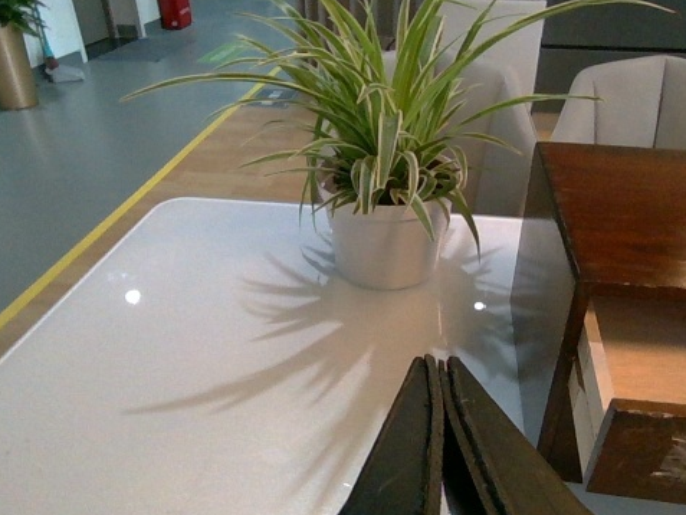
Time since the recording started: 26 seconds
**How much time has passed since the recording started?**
26 seconds

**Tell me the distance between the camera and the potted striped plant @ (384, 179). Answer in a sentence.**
The distance from the camera to the potted striped plant @ (384, 179) comes out to 0.541 m.

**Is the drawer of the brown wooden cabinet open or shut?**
The drawer is open.

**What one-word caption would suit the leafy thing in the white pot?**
Plant

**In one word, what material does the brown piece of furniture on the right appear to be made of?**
Wood

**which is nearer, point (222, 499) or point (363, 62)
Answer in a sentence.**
Of point (222, 499) and point (363, 62), the shallower in depth is point (222, 499).

